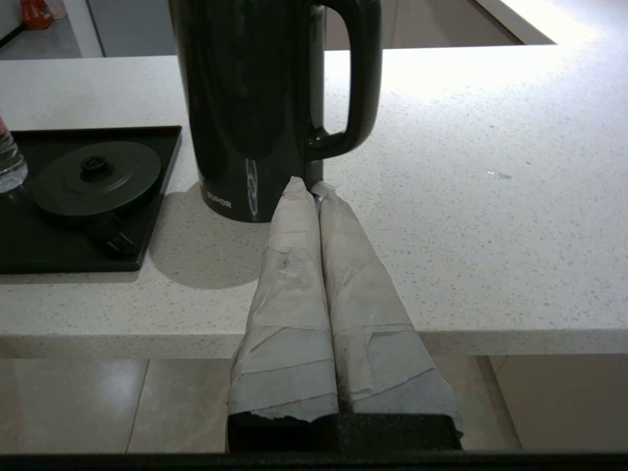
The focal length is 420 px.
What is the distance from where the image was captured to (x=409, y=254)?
40.3 centimetres

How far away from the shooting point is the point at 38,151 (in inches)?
20.31

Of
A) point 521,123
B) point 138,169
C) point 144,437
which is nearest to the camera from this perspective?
point 138,169

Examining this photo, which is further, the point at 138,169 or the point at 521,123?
the point at 521,123

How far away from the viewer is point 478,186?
18.77 inches

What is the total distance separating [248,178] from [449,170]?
0.242 metres

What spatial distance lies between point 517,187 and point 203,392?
104.3 centimetres

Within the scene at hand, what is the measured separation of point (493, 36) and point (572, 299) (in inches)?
34.82

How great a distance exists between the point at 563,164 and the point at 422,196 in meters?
0.180

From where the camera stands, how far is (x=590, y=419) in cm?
89.4

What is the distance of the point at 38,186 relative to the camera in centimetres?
43.6

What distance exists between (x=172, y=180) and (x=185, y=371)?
927mm

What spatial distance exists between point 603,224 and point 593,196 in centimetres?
4.3

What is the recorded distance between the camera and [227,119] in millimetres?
351

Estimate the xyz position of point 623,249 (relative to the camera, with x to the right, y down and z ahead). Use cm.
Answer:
(28.7, 1.3, 41.4)

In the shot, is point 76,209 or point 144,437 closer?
point 76,209

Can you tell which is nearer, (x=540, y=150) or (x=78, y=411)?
(x=540, y=150)

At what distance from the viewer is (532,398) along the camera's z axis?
1.111m

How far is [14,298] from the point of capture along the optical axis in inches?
13.95

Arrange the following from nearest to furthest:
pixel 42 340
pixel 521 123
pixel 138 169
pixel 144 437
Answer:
pixel 42 340 → pixel 138 169 → pixel 521 123 → pixel 144 437

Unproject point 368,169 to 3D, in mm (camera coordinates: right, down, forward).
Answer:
(62, -77, 498)

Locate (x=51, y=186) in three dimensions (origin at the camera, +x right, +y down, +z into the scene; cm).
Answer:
(-28.7, -5.4, 43.5)

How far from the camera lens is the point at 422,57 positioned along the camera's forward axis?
716 millimetres
